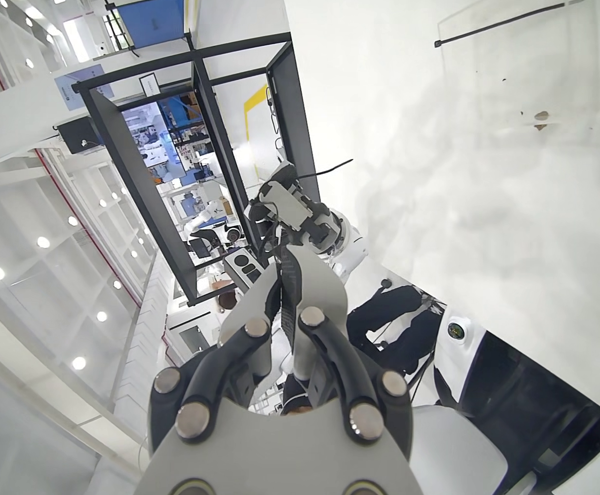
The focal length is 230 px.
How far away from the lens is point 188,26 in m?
2.996

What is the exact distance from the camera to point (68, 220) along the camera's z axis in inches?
134.20

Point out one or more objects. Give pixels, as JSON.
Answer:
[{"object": "clear sheet", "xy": [496, 90]}]

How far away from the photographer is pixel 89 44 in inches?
115.34

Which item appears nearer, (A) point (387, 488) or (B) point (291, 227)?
(A) point (387, 488)

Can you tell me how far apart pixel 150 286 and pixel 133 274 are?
1.257 feet

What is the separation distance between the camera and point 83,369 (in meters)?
2.634

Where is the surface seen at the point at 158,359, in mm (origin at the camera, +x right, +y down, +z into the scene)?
(-2320, 1855, 3621)

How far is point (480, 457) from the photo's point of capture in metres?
0.362

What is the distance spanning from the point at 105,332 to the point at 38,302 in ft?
3.461

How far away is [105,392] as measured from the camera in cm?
280.5

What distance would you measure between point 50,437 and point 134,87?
4318mm

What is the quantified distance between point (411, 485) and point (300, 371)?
0.047 m

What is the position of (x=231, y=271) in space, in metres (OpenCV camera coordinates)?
(-0.089, 0.033, 0.290)

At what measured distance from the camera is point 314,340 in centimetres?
8.0

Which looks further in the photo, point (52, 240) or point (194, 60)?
point (52, 240)

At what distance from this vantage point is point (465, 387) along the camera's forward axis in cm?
60.9

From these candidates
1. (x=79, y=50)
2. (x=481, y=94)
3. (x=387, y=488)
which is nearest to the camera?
(x=387, y=488)
